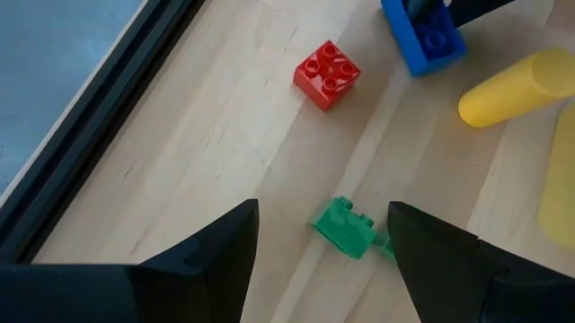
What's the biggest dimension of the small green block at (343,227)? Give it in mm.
32
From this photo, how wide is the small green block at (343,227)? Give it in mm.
22
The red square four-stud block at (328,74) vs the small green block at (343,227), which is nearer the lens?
small green block
